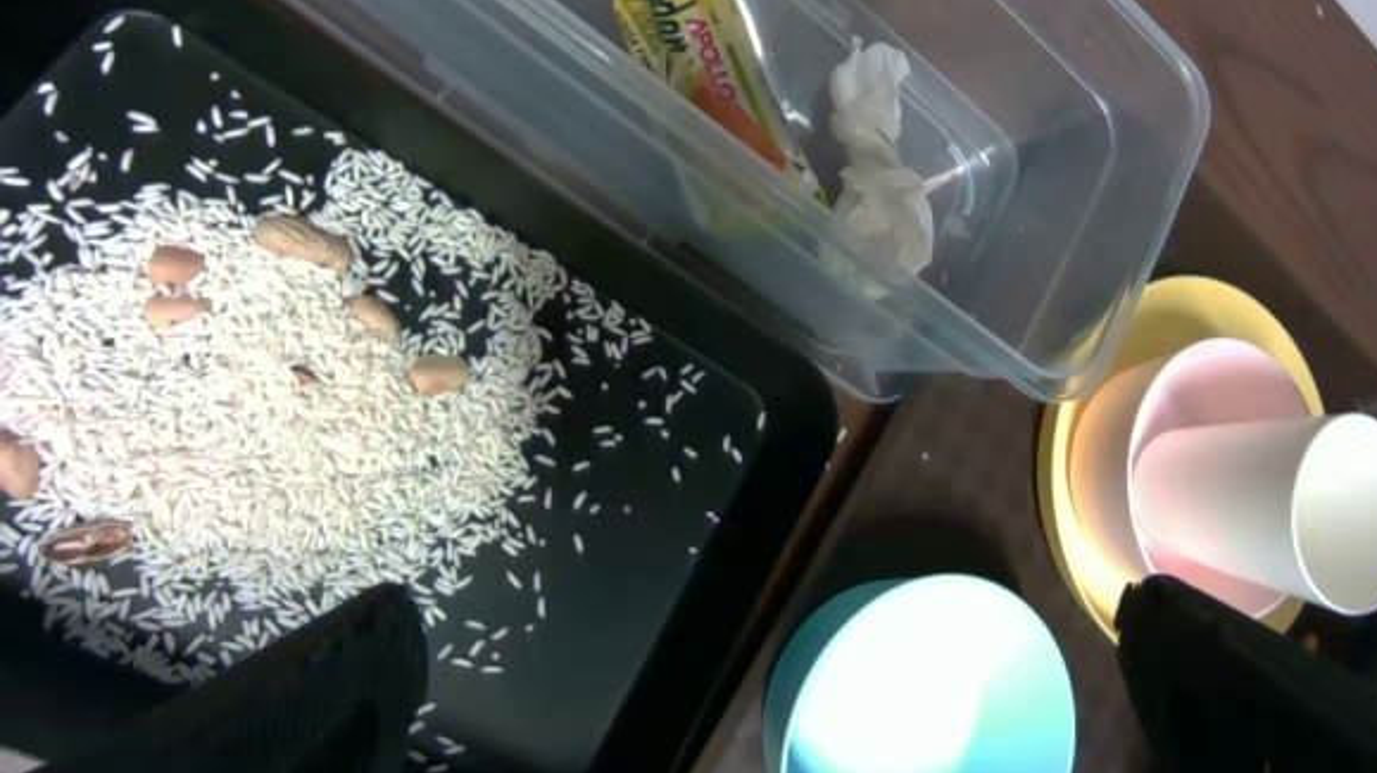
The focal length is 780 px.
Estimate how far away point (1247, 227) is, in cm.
40.1
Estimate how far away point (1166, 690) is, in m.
0.087
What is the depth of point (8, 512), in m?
0.209
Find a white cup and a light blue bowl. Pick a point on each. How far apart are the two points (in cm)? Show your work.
White cup: pixel (1275, 500), depth ≈ 28.1 cm
Light blue bowl: pixel (921, 688), depth ≈ 30.5 cm
Gap in the image plane ≈ 14.8 cm
Depth gap = 30.5 - 28.1 = 2.4 cm
Straight-line distance = √(gap in the image plane² + depth gap²) = √(14.8² + 2.4²) = 15.0 cm
